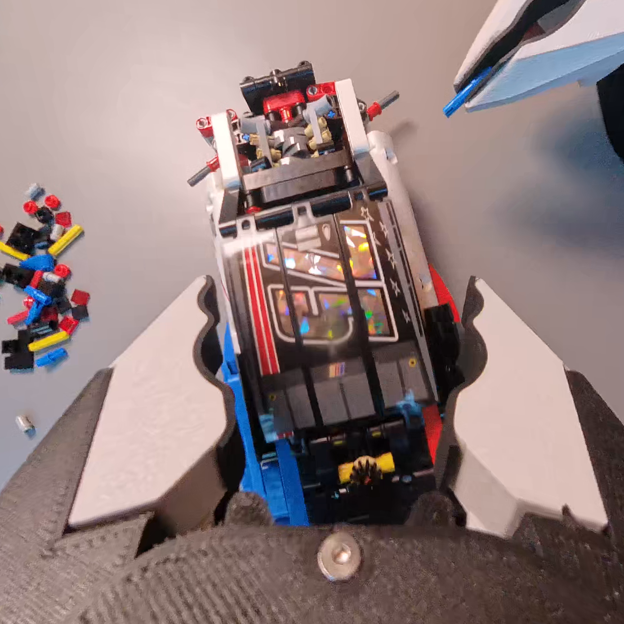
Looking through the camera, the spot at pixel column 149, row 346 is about 98 millimetres away.
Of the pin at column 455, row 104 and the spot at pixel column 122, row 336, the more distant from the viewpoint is the spot at pixel column 122, row 336.
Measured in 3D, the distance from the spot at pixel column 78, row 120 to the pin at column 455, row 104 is 237 millimetres.
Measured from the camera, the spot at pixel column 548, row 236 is 197 millimetres away.
